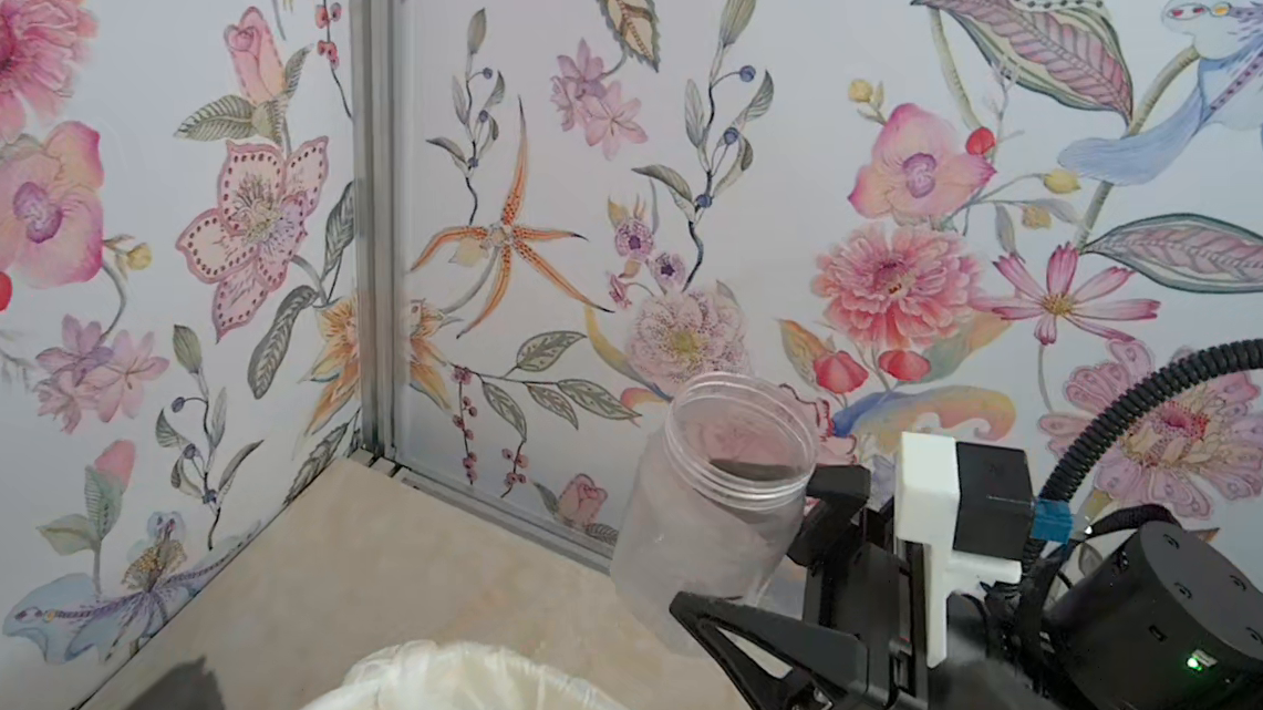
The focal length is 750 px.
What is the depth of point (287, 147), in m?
0.62
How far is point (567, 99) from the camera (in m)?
0.64
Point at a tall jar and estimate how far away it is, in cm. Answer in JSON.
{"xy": [734, 449], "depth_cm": 33.6}
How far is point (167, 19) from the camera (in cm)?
48.9
